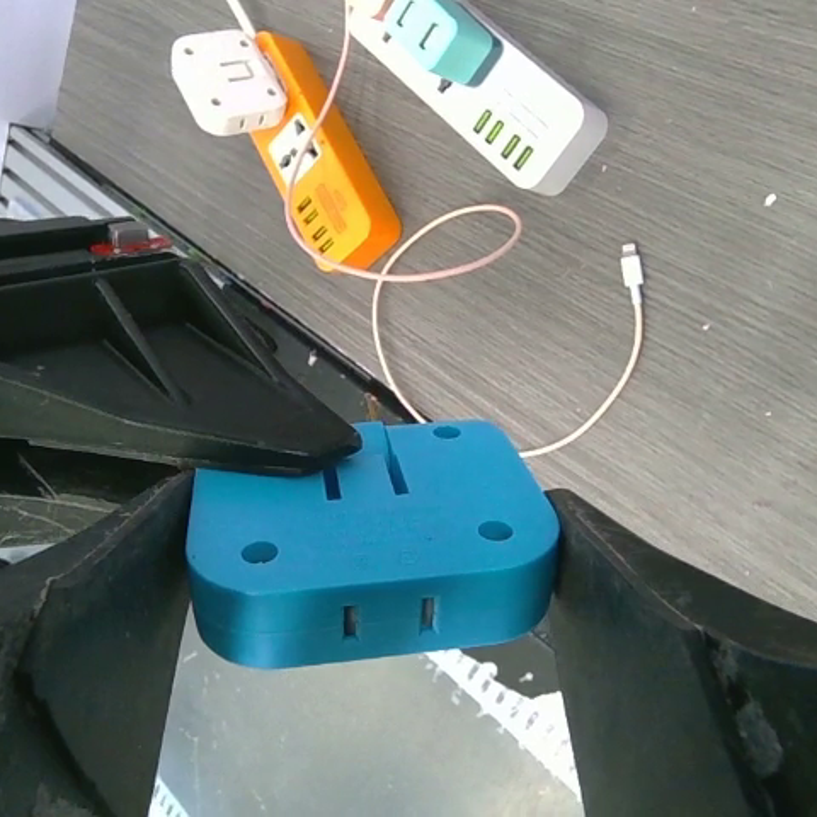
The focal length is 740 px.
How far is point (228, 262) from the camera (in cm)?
55.1
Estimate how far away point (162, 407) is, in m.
0.145
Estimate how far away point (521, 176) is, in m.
0.368
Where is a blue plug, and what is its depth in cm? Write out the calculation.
Position in the image: (378, 557)
Edge pixels: (188, 561), (556, 519)
Apparent size = √((556 - 188)² + (561 - 519)²) = 370 px
Actual size ≈ 6.3 cm
Depth = focal length × actual size / apparent size = 740 × 6.3 / 370 = 12.6 cm
